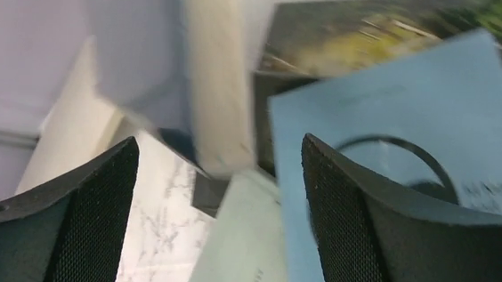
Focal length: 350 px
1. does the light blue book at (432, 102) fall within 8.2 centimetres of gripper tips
Nope.
